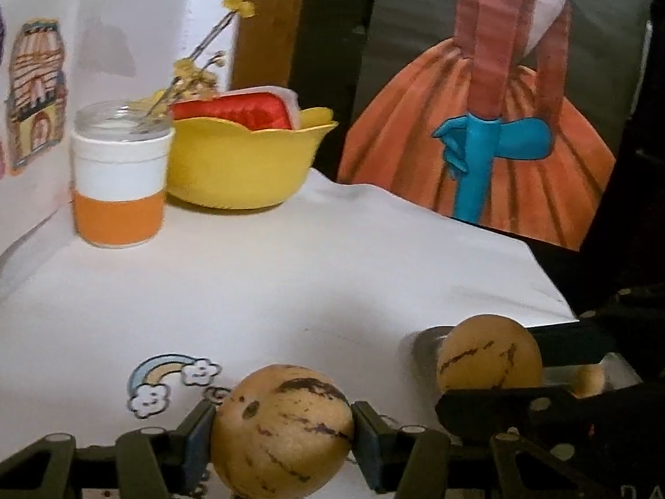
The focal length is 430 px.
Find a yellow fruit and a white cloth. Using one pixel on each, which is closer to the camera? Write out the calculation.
Yellow fruit: pixel (282, 430), depth ≈ 12.7 cm
White cloth: pixel (331, 280), depth ≈ 34.6 cm
Comparison: 12.7 < 34.6
Closer: yellow fruit
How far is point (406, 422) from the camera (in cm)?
22.8
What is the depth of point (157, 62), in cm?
42.0
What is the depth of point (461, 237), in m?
0.481
